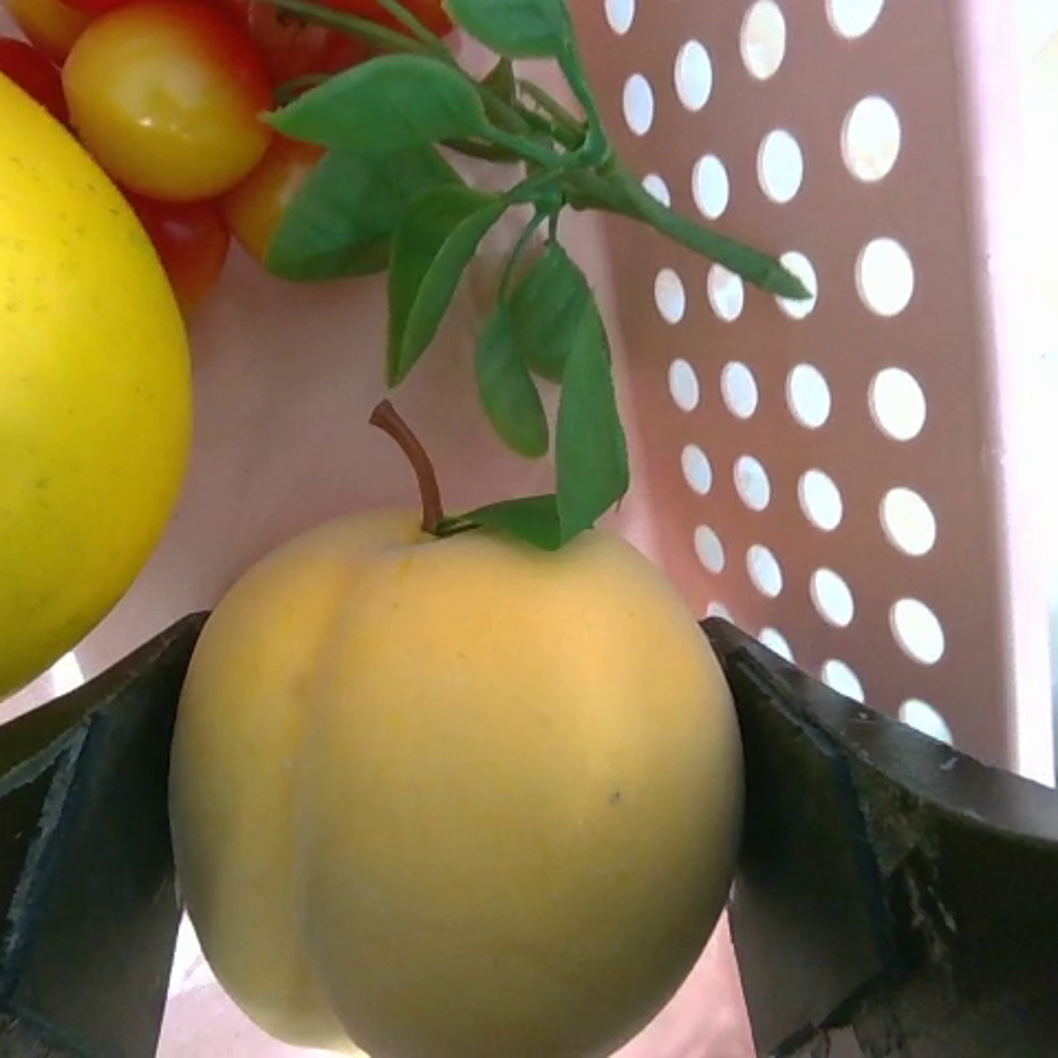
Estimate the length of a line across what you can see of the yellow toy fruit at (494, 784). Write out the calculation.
Physical size ≈ 6.9 cm
Edge pixels: (173, 784), (741, 784)
Size in pixels = 741 - 173 = 568 px
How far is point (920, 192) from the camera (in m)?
0.09
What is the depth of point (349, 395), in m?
0.15
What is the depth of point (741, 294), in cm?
12.1
